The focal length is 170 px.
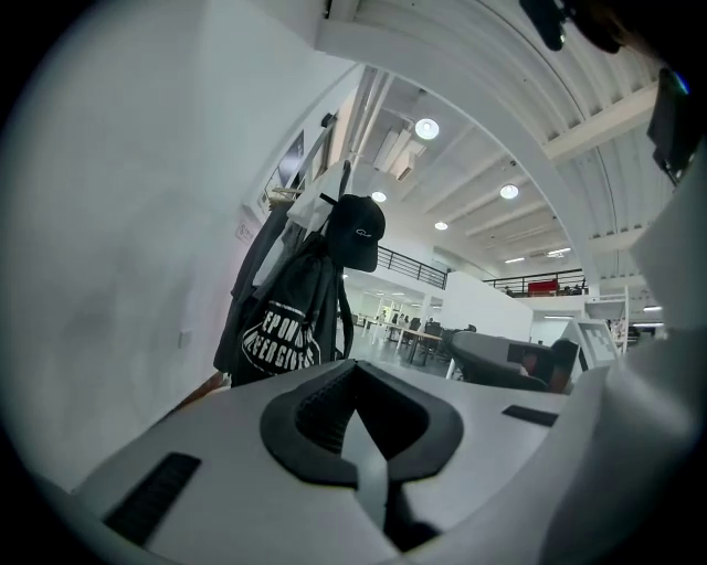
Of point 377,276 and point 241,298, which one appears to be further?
point 377,276

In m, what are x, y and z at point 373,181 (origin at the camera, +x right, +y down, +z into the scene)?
(0.721, -3.546, 5.477)

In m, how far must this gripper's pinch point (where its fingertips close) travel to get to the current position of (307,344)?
0.225

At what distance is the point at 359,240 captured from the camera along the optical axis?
467 millimetres

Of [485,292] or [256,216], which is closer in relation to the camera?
[256,216]

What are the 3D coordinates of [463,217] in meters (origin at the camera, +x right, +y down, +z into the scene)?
(4.755, -2.695, 6.253)

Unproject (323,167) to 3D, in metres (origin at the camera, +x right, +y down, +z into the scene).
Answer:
(-0.896, -3.296, 4.290)

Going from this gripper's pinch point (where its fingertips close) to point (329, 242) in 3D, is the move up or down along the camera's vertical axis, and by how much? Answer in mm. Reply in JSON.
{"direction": "up", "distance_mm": 162}

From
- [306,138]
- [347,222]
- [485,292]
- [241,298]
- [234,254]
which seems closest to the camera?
[347,222]

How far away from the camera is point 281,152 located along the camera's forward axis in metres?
0.956

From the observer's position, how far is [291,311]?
307 mm

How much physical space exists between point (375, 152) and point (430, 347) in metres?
6.296

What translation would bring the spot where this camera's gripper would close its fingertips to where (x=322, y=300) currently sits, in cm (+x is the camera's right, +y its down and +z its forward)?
(-8.0, -0.6, 26.0)

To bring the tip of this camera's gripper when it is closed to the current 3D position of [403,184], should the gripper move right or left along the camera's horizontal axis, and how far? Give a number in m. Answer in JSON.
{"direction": "right", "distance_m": 1.858}

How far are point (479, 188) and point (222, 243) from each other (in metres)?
7.067

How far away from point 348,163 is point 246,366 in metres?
0.774

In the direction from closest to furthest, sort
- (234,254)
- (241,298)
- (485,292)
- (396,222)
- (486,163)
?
(241,298)
(234,254)
(486,163)
(485,292)
(396,222)

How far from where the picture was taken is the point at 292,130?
3.126 ft

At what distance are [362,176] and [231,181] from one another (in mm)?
5647

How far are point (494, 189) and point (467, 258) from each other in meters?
3.435

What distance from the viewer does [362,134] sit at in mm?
3199

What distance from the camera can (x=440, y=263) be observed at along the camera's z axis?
22.323 ft

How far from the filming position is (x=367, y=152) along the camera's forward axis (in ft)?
13.767

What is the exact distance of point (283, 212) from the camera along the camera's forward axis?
2.350ft

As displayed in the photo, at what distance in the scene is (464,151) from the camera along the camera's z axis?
356.4 cm

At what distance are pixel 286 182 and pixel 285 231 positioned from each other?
88.8 centimetres
